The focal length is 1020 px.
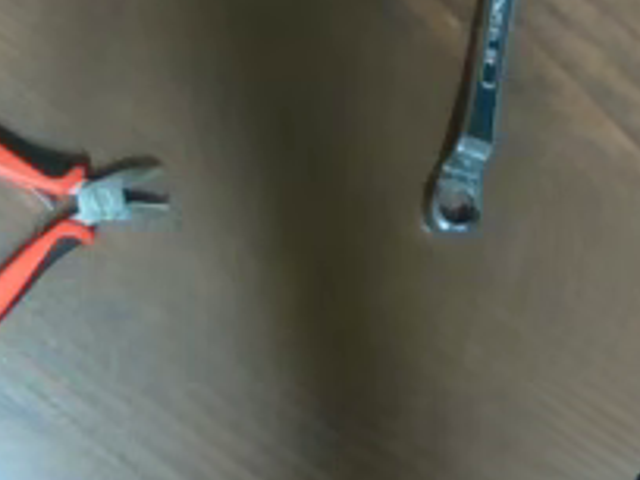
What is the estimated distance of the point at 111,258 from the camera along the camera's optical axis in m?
0.33

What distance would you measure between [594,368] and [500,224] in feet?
0.20

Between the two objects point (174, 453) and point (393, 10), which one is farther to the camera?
point (393, 10)

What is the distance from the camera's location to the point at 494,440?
36.9 centimetres

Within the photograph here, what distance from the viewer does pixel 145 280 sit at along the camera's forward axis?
336 millimetres

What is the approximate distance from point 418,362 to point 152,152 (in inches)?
4.54

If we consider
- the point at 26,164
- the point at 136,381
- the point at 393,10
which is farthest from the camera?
the point at 393,10

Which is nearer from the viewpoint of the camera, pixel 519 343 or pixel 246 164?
pixel 246 164

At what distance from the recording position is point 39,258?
31.6 centimetres

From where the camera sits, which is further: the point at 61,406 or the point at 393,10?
the point at 393,10

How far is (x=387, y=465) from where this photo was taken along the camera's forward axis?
358 mm

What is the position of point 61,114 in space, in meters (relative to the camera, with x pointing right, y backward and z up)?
(-0.086, -0.329, 0.041)

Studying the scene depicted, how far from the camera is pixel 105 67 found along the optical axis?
33.3 centimetres

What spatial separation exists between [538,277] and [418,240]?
0.04 meters

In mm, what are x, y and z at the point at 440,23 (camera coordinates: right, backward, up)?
(41, -367, 77)

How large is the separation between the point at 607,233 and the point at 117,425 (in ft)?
0.60

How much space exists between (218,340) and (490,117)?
120 millimetres

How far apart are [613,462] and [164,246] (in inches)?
6.80

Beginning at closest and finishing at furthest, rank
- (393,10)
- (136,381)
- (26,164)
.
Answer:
1. (26,164)
2. (136,381)
3. (393,10)

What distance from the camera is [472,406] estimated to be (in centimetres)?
36.7

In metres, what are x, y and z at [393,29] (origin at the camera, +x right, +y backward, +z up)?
(0.024, -0.362, 0.074)

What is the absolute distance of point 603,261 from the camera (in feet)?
1.25

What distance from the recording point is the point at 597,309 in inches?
15.01
